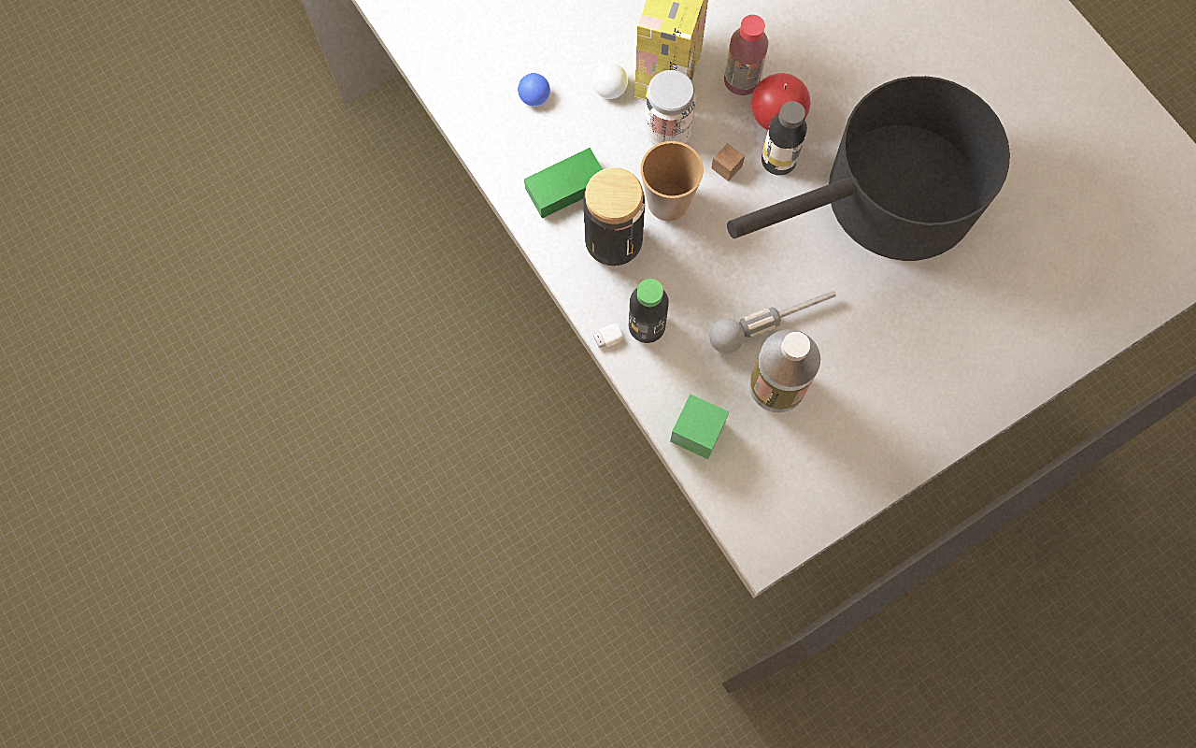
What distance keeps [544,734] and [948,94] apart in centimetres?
126.1

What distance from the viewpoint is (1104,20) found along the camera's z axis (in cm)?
250.1

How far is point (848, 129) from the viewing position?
1489 mm

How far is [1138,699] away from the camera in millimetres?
2092

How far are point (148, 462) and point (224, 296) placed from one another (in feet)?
1.146

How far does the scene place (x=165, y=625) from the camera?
7.034ft

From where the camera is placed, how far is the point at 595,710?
2.095 meters

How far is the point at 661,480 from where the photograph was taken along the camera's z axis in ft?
7.271

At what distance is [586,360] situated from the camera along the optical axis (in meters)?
2.287

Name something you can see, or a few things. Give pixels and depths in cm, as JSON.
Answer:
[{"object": "bottle", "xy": [784, 370], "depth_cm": 134.3}]

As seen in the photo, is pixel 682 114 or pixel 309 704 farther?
pixel 309 704

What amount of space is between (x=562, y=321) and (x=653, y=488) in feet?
1.221

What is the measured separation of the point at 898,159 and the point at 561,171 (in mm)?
440

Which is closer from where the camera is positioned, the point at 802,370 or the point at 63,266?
the point at 802,370

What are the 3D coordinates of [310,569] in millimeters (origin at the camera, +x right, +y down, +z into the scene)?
(-523, 356, 2172)

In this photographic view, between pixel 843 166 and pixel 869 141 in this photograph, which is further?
pixel 869 141

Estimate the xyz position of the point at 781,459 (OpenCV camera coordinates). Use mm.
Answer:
(222, 103, 1441)

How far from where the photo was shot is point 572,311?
4.920 ft
